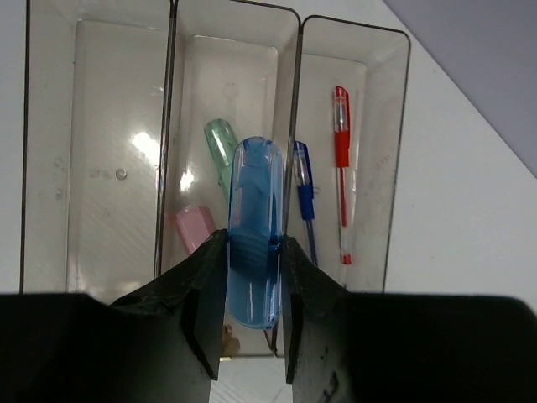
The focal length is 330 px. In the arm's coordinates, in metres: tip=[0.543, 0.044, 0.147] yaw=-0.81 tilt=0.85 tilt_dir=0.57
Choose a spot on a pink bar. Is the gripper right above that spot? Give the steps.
Pink bar: pixel (195, 224)
Going straight down, the gripper lands at: (255, 241)
Offset right in the picture: about -0.027 m
Offset up in the picture: about -0.005 m (measured parallel to the ground, though from here the point appears above the landing spot)
Picture right, in the arm's axes = (cos(yaw), sin(yaw)) = (cos(-0.81), sin(-0.81)) = (0.689, -0.724)
Picture up, in the arm's axes = (-sin(yaw), cos(yaw)) = (0.724, 0.689)
Move = offset right * picture right + offset up * picture up = -0.027 * (0.689, -0.724) + (-0.005) * (0.724, 0.689) = (-0.022, 0.016) m
New position = tip + move = (0.543, 0.044) + (-0.022, 0.016) = (0.521, 0.060) m
Distance to move = sqrt((-0.022)^2 + 0.016^2) = 0.027 m
Lined up (within 0.02 m)? 0.027 >= 0.02, so no
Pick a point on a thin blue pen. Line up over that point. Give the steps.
Thin blue pen: pixel (303, 167)
Going straight down, the gripper lands at: (255, 241)
Offset right in the picture: about 0.060 m
Offset up in the picture: about 0.041 m
Picture right, in the arm's axes = (cos(yaw), sin(yaw)) = (cos(-0.81), sin(-0.81)) = (0.689, -0.724)
Picture up, in the arm's axes = (-sin(yaw), cos(yaw)) = (0.724, 0.689)
Move = offset right * picture right + offset up * picture up = 0.060 * (0.689, -0.724) + 0.041 * (0.724, 0.689) = (0.071, -0.015) m
New position = tip + move = (0.543, 0.044) + (0.071, -0.015) = (0.614, 0.029) m
Distance to move = sqrt(0.071^2 + (-0.015)^2) = 0.073 m
Lined up before the move (within 0.02 m)? 0.073 >= 0.02, so no
